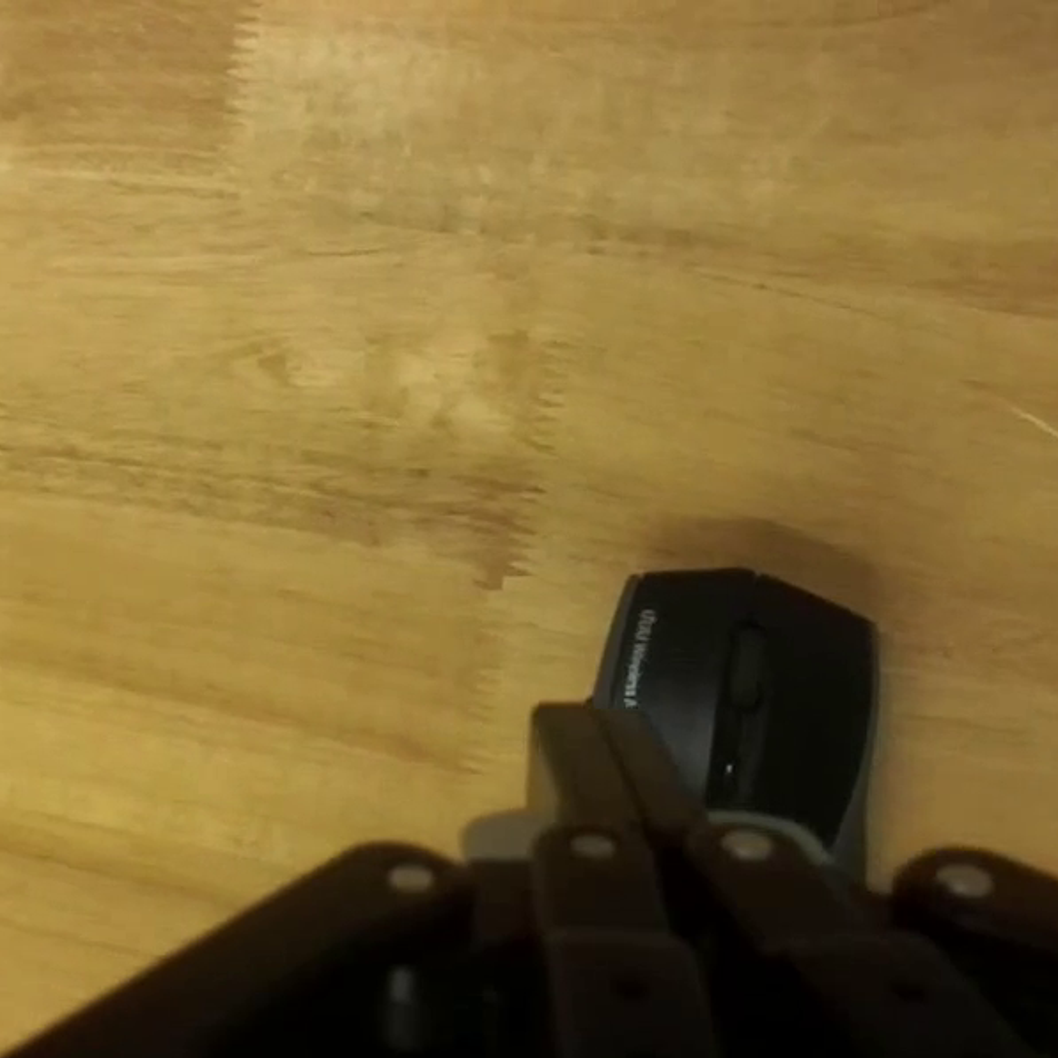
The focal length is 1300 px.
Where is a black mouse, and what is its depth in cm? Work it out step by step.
Pixel: (738, 658)
Edges: (612, 630), (870, 752)
Apparent size = √((870 - 612)² + (752 - 630)²) = 285 px
True size ≈ 5.8 cm
Distance from the camera = focal length · true size / apparent size = 1300 · 5.8 / 285 = 26.5 cm
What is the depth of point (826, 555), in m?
0.289
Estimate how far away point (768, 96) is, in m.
0.274
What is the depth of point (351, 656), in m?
0.314
